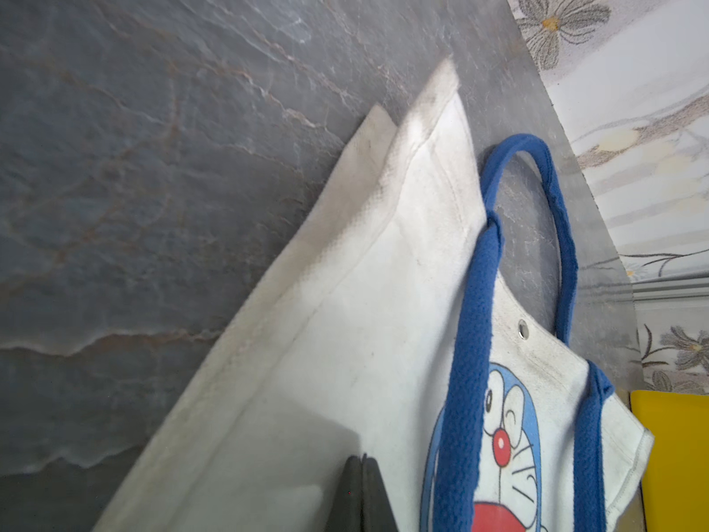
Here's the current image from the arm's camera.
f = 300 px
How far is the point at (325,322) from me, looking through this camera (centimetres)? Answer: 9.7
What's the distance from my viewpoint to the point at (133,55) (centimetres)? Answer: 7.5
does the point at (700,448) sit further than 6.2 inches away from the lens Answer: Yes
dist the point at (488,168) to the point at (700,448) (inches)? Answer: 17.2
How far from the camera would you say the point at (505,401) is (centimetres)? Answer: 16.0
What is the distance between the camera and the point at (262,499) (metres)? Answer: 0.078
